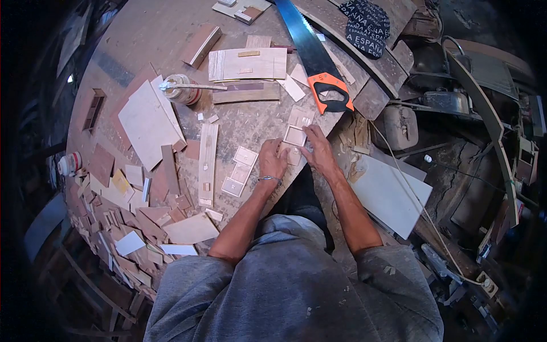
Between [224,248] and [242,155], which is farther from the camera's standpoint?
[242,155]

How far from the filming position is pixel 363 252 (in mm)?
333

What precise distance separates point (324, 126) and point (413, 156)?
1.199 m

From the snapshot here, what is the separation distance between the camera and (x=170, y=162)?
0.482m

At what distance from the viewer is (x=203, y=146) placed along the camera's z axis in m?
0.493

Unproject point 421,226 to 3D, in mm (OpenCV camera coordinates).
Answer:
(843, 304, 786)

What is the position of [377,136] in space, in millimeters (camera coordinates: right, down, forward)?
(706, -306, 1158)

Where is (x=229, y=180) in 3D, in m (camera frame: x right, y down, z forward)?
(-0.171, 0.011, 0.535)

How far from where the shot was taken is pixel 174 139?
1.511 feet

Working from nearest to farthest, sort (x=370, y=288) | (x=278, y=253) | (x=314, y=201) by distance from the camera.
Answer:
(x=370, y=288)
(x=278, y=253)
(x=314, y=201)

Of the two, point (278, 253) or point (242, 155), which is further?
point (242, 155)

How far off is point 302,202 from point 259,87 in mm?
496

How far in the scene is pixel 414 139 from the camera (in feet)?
3.132

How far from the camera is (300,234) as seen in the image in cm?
49.3

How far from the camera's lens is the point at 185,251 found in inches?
22.90

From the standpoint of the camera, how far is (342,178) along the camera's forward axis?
17.45 inches

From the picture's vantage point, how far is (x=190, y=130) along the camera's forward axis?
483 millimetres

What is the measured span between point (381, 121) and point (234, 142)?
101.8cm

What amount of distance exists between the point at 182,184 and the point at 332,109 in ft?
1.795

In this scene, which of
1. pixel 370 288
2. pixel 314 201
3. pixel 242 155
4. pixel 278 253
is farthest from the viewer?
pixel 314 201

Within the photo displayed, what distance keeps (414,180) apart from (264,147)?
0.865 metres

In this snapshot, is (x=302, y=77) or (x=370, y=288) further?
(x=302, y=77)

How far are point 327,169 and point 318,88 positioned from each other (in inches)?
9.51
